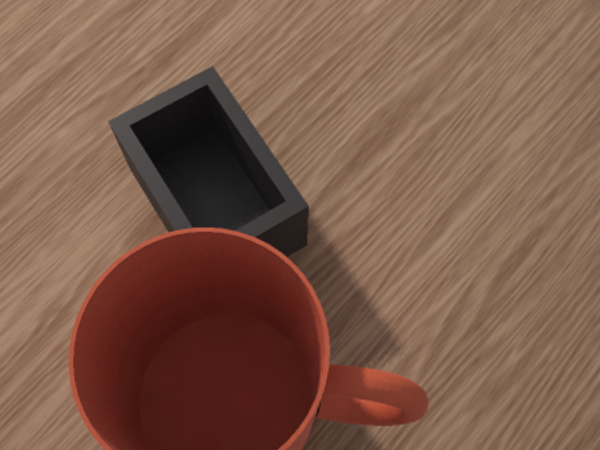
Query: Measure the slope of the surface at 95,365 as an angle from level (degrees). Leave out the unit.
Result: 89
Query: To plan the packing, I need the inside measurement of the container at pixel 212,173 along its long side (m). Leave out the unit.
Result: 0.062
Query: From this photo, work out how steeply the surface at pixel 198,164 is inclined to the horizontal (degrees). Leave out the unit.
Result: 0
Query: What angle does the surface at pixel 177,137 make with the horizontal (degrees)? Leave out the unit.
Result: 90
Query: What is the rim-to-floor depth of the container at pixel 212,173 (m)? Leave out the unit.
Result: 0.039
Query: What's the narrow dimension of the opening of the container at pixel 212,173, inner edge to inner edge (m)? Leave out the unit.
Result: 0.036
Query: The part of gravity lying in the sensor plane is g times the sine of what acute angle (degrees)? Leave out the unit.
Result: 21
